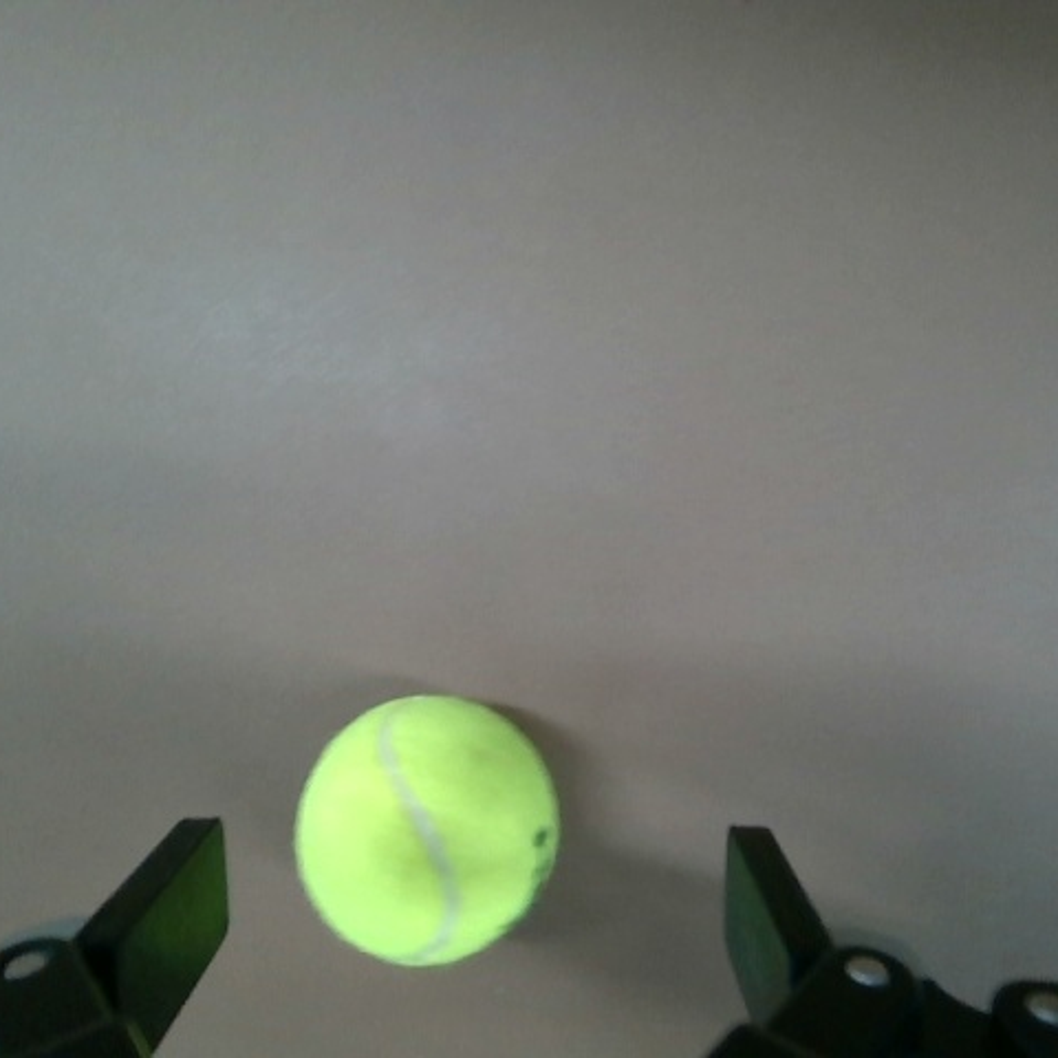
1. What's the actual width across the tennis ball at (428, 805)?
Roughly 0.064 metres.
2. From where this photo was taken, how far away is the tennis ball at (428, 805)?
The depth is 0.193 metres.
